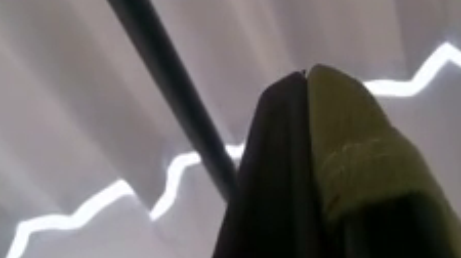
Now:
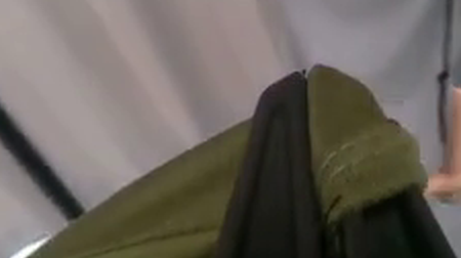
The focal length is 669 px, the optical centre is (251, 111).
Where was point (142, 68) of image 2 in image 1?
[242, 7]
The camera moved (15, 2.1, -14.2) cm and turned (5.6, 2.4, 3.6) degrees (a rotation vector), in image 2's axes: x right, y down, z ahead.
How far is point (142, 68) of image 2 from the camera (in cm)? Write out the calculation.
Match in image 1: (242, 7)
Lens distortion: small
Corrected for the turn = (242, 7) rotated by (-5.6, -2.4, -3.6) degrees = (210, 75)
Disparity in x = 210 − 142 = 68 px
Pixels from centre = 210 − 251 = -41 px
Depth = (focal length × move right − pixels from centre × move ahead) / disparity = (669 × 15 − (-41) × (-14.2)) / 68 = (10035 − 582.2) / 68 = 9452.8 / 68 = 139.0 cm
